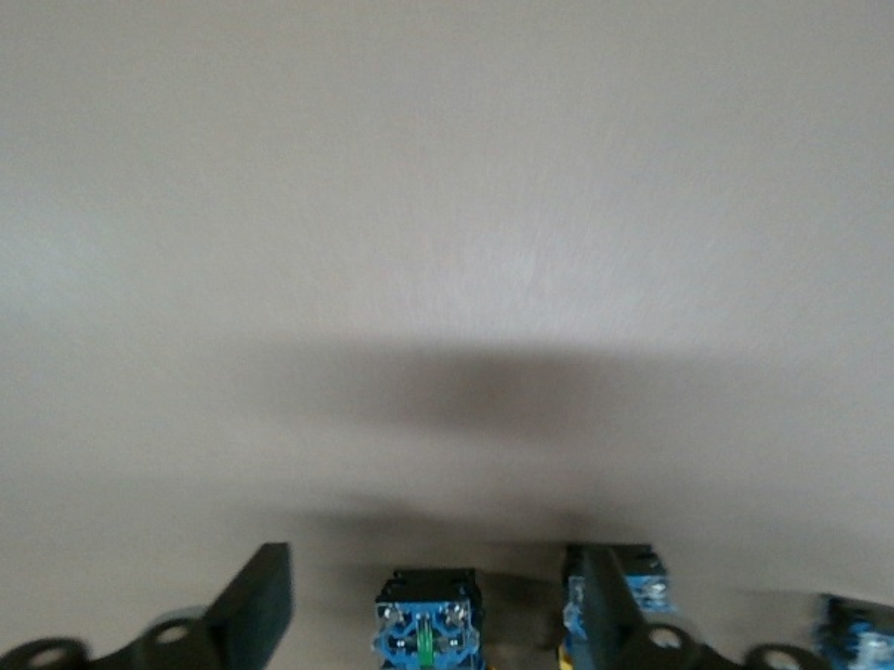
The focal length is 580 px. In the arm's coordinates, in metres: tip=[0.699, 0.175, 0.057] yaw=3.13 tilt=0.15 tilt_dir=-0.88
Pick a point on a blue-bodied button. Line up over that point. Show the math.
Blue-bodied button: pixel (428, 632)
Going straight down, the gripper lands at: (463, 513)
Error right in the image ≈ -0.010 m
Error up in the image ≈ -0.033 m
Image right, in the arm's axes = (cos(yaw), sin(yaw)) = (cos(3.13), sin(3.13)) = (-1.000, 0.012)
Image up, in the arm's axes = (-sin(yaw), cos(yaw)) = (-0.012, -1.000)
Move = error right · image right + error up · image up = -0.010 · (-1.000, 0.012) + (-0.033) · (-0.012, -1.000) = (0.010, 0.033) m
New position = tip + move = (0.699, 0.175) + (0.010, 0.033) = (0.709, 0.208) m
Length of the move = √(0.010² + 0.033²) = 0.034 m
Lined up before the move (within 0.02 m)? 0.034 ≥ 0.02, so no
